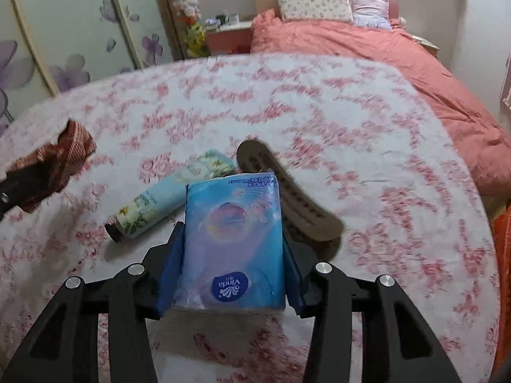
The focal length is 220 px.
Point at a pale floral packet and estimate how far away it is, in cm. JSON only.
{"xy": [174, 193], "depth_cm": 16.0}
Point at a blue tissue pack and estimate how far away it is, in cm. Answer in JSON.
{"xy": [235, 243], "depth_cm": 9.8}
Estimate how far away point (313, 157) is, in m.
0.184
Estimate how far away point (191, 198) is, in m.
0.117
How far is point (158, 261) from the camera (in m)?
0.083
